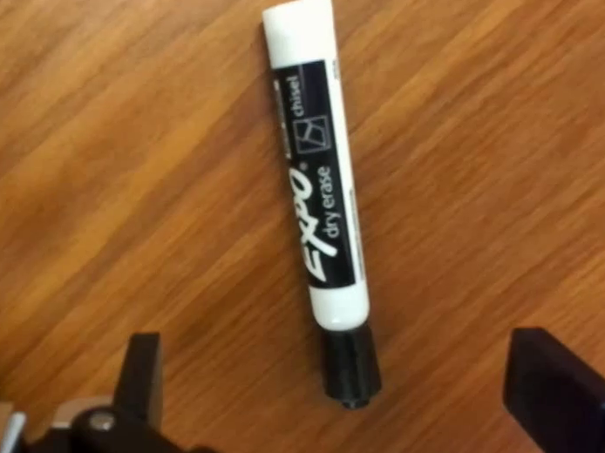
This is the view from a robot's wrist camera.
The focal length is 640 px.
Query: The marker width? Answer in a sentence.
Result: A grasp on the marker requires a jaw opening of about 0.019 metres.
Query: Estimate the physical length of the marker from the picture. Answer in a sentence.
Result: The real-world length of the marker comes to approximately 0.124 metres.
